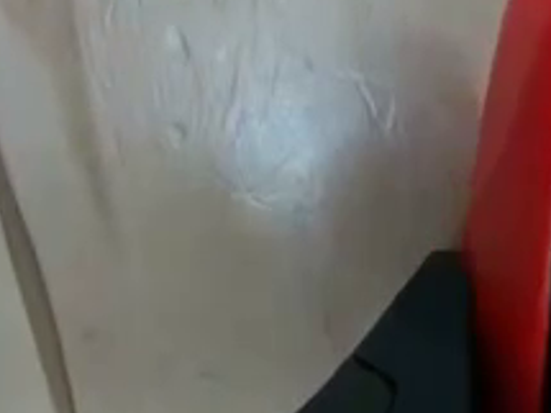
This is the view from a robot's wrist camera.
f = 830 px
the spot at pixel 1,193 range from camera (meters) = 0.09
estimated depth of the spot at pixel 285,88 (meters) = 0.08
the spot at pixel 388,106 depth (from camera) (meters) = 0.08
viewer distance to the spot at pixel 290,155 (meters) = 0.08
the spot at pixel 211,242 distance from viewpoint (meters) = 0.09
